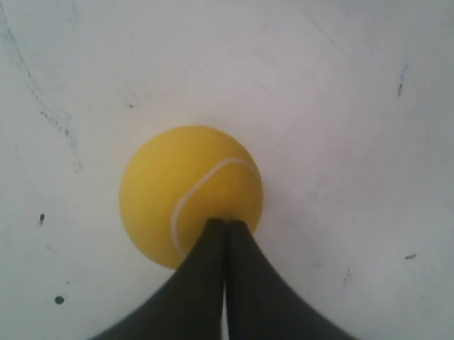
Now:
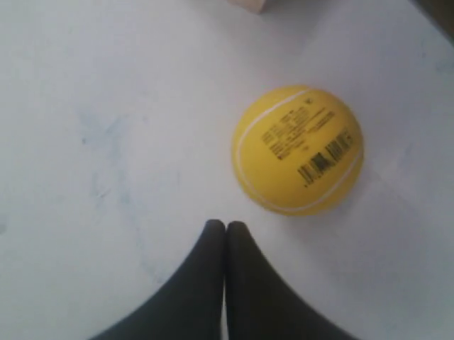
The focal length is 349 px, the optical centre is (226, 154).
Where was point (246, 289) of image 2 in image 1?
on the gripper
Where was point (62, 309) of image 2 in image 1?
out of view
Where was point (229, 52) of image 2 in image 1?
out of view
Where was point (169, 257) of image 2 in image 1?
[77, 114]
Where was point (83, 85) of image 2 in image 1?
out of view
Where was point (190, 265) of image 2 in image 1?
on the gripper
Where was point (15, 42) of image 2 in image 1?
out of view
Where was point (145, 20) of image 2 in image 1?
out of view
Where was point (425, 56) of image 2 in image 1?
out of view
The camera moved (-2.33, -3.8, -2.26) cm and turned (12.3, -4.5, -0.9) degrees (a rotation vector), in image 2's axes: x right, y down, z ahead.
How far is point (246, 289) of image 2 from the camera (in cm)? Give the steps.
Same point in image 1: it moves with the camera, so can't triangulate
Depth by eye ≈ 7.7 cm
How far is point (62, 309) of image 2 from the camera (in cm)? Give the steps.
Same point in image 1: out of view, so can't triangulate
Depth by eye ≈ 17.6 cm
